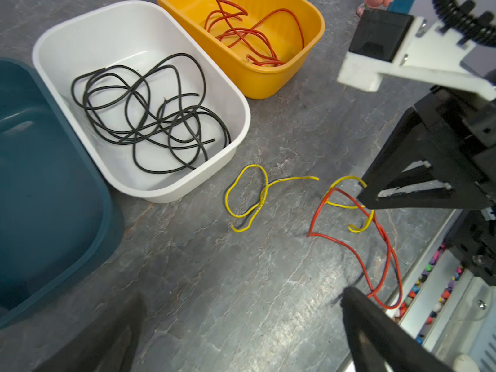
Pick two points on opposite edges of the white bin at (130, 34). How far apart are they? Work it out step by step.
True span ≈ 16.4 cm
Edges: (78, 137), (206, 54)
Span in pixels = √((206 - 78)² + (137 - 54)²) = 153 px
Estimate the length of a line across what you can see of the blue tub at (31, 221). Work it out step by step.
True span ≈ 22.5 cm
Edges: (30, 67), (30, 313)
Span in pixels = 313 - 67 = 246 px
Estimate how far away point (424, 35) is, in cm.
12.2
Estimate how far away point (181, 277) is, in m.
0.23
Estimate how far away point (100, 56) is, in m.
0.29
